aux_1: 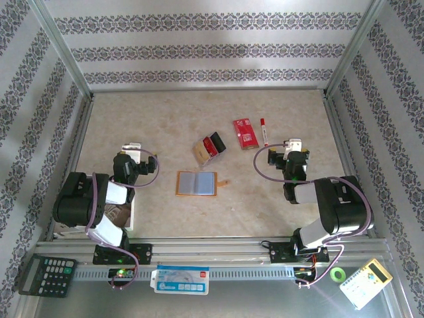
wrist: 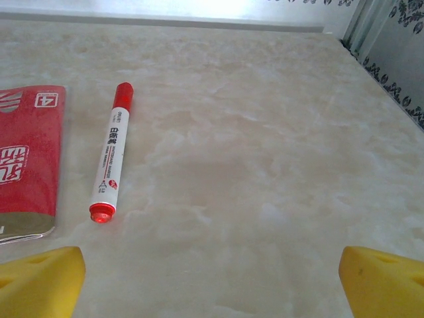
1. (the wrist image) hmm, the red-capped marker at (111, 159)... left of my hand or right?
I'm going with left.
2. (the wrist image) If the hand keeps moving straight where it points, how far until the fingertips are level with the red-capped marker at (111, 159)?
The red-capped marker at (111, 159) is 10.5 cm ahead.
